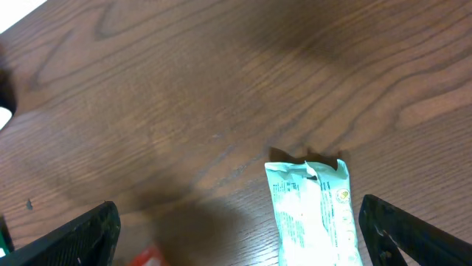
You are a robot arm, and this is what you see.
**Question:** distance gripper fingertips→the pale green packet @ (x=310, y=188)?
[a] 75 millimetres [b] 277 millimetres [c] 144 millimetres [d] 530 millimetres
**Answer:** c

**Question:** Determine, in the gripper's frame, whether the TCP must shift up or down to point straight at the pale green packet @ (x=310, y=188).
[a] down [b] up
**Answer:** a

